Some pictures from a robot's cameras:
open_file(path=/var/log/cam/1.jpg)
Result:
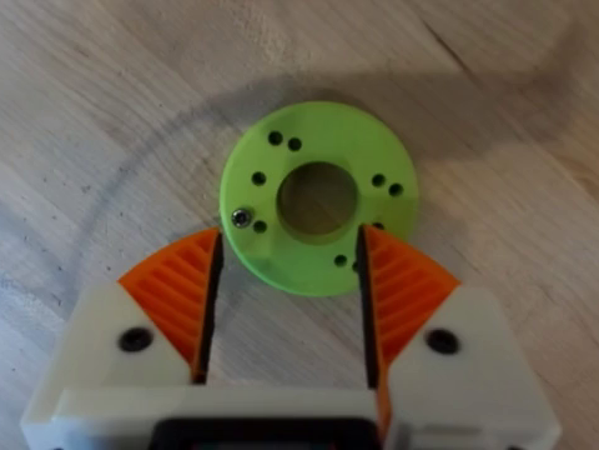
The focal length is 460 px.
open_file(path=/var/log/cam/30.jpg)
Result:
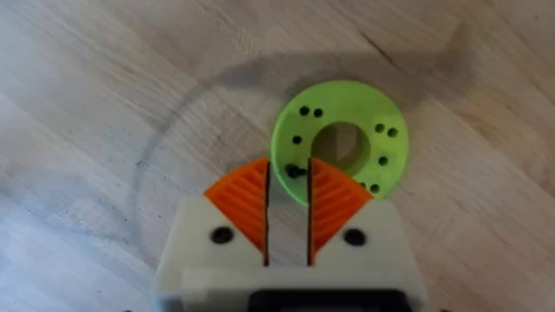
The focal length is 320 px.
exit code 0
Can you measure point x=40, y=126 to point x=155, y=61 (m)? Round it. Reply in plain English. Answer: The direct distance between point x=40, y=126 and point x=155, y=61 works out to 0.09 metres.
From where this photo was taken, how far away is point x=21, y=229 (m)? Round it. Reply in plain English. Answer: From the viewpoint of this photo, point x=21, y=229 is 0.24 metres away.
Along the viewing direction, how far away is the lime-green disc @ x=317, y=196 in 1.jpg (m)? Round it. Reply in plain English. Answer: The lime-green disc @ x=317, y=196 in 1.jpg is at a depth of 0.22 metres.
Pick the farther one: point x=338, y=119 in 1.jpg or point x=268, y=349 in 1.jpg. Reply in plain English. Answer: Of point x=338, y=119 in 1.jpg and point x=268, y=349 in 1.jpg, the more distant from the viewpoint is point x=268, y=349 in 1.jpg.
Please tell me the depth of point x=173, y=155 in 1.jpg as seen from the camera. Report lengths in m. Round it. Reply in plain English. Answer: In camera coordinates, point x=173, y=155 in 1.jpg has a depth of 0.22 metres.
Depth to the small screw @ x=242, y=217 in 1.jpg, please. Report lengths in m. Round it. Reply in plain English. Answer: The distance from the camera to the small screw @ x=242, y=217 in 1.jpg is 0.20 metres.
